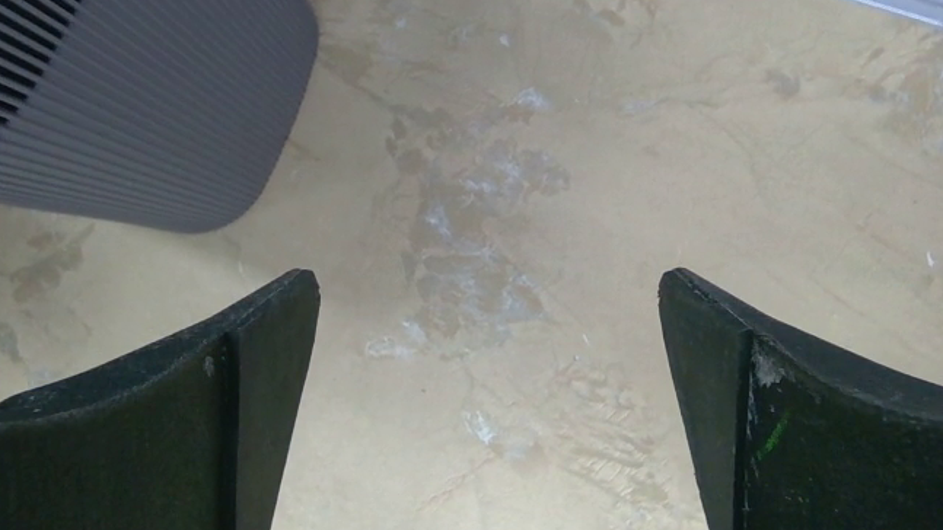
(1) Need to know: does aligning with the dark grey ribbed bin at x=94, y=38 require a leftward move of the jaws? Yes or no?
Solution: yes
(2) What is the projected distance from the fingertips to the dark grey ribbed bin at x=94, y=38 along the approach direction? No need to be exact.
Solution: 0.14 metres
